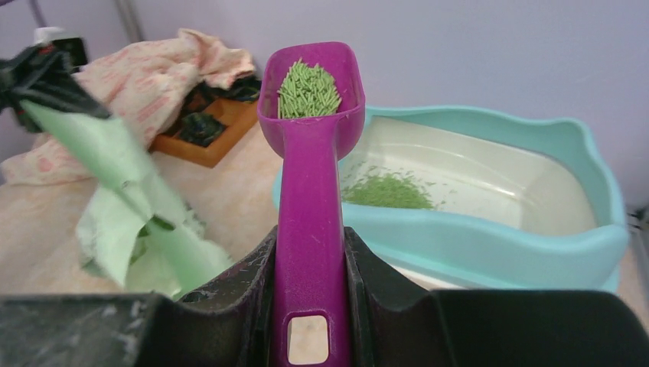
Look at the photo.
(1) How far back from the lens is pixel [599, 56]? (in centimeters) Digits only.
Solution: 50.2
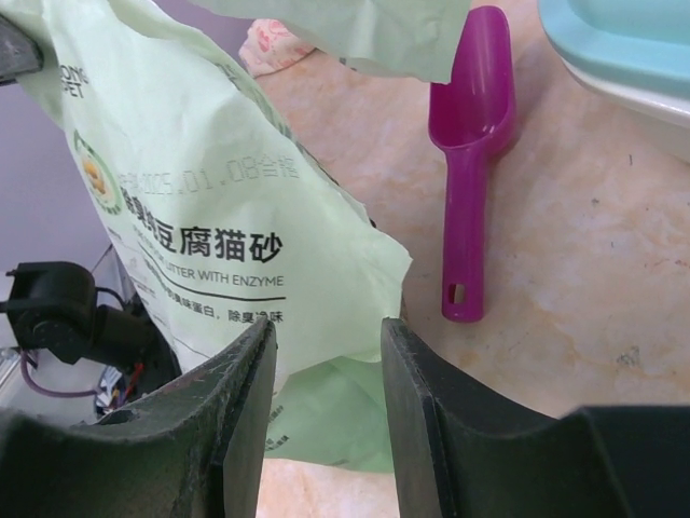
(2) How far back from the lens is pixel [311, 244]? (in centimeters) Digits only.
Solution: 16.7
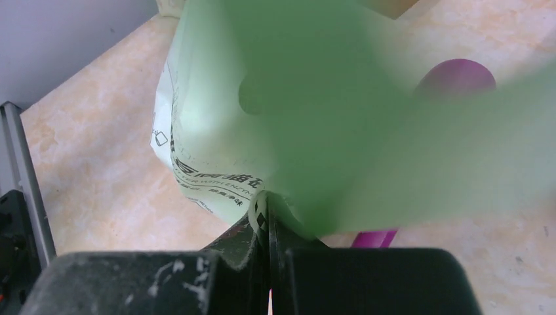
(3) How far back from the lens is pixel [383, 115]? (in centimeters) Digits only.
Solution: 28.4
